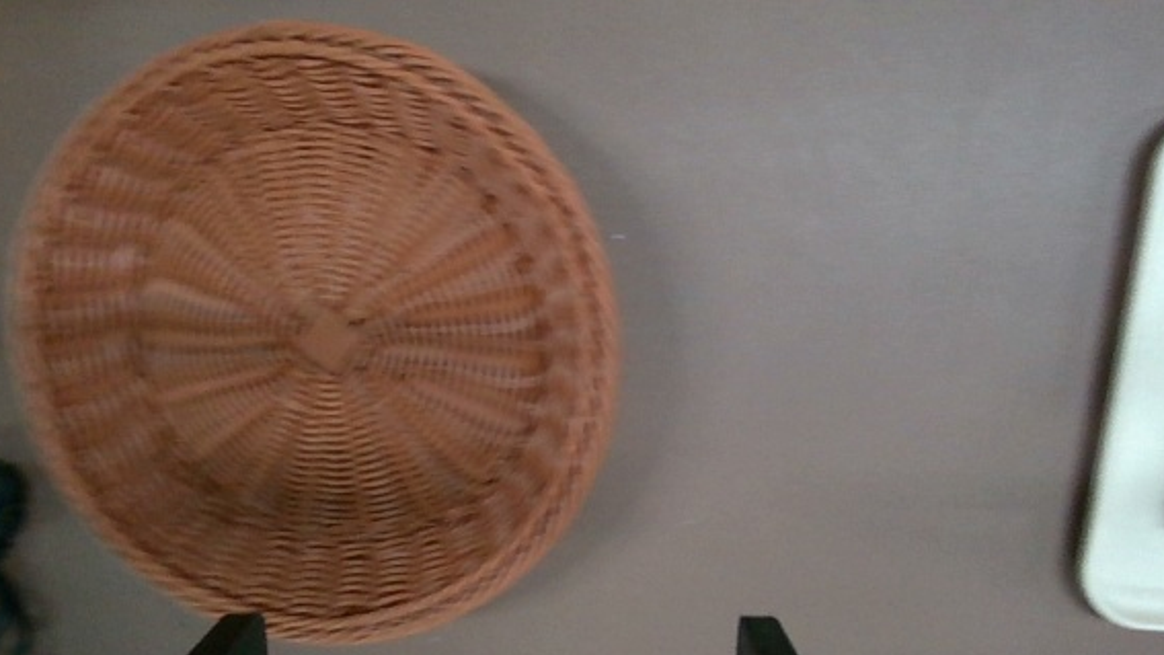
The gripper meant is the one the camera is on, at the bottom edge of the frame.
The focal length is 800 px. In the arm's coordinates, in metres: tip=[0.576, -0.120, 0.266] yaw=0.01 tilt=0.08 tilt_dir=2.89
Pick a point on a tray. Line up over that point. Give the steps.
Tray: pixel (1158, 421)
Where the gripper would land: (574, 420)
Gap right in the image ≈ 0.292 m
Gap up in the image ≈ -0.010 m
Image right, in the arm's axes = (cos(yaw), sin(yaw)) = (cos(0.01), sin(0.01)) = (1.000, 0.010)
Image up, in the arm's axes = (-sin(yaw), cos(yaw)) = (-0.010, 1.000)
Move = gap right · image right + gap up · image up = 0.292 · (1.000, 0.010) + (-0.010) · (-0.010, 1.000) = (0.292, -0.007) m
Target = tip + move = (0.576, -0.120) + (0.292, -0.007) = (0.868, -0.127) m
Distance to move = √(0.292² + (-0.007)²) = 0.292 m
Lined up before the move (within 0.02 m)? 0.292 ≥ 0.02, so no
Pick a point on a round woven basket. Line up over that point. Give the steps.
Round woven basket: pixel (317, 329)
Where the gripper would land: (574, 420)
Gap right in the image ≈ -0.133 m
Gap up in the image ≈ 0.039 m
Image right, in the arm's axes = (cos(yaw), sin(yaw)) = (cos(0.01), sin(0.01)) = (1.000, 0.010)
Image up, in the arm's axes = (-sin(yaw), cos(yaw)) = (-0.010, 1.000)
Move = gap right · image right + gap up · image up = -0.133 · (1.000, 0.010) + 0.039 · (-0.010, 1.000) = (-0.133, 0.038) m
Target = tip + move = (0.576, -0.120) + (-0.133, 0.038) = (0.443, -0.082) m
Distance to move = √((-0.133)² + 0.038²) = 0.138 m
Lined up before the move (within 0.02 m)? 0.138 ≥ 0.02, so no
